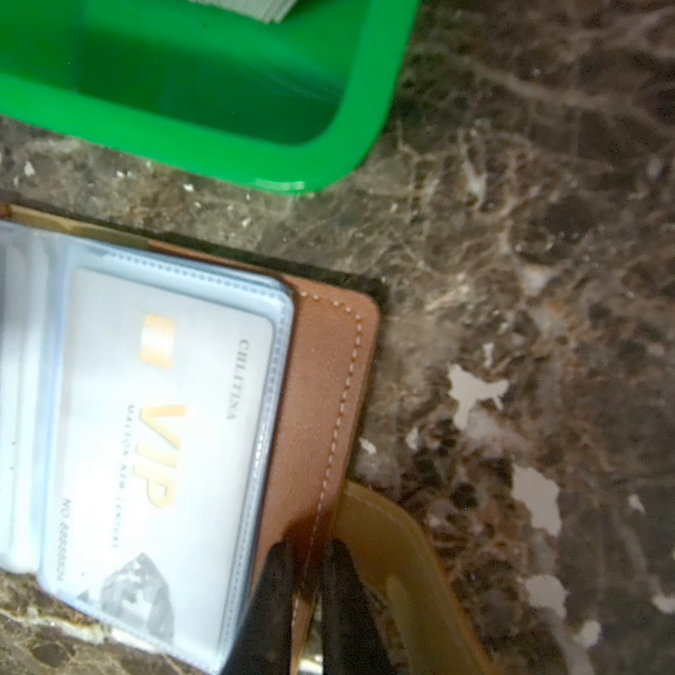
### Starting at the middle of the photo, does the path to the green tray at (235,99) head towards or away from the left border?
Towards.

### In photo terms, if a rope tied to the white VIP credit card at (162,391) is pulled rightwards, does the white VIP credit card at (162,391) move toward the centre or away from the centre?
Toward the centre.

